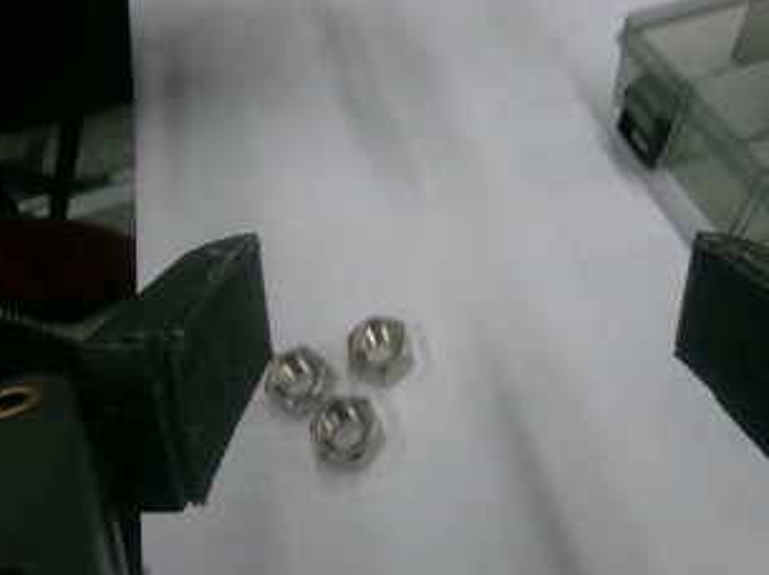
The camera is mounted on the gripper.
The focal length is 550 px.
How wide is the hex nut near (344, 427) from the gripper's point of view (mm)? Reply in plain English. Approximately 22mm.
